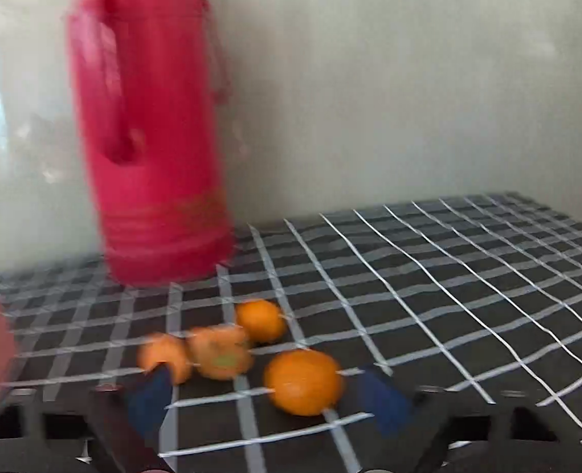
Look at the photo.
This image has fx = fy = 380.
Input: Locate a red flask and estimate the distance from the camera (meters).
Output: (150, 119), 0.307m
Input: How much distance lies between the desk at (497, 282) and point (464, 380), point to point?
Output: ~0.146m.
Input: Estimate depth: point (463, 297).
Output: ~0.301m.
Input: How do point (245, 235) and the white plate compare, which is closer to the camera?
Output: Not in this picture.
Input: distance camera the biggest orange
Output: ~0.185m.
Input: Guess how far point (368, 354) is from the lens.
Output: ~0.245m.
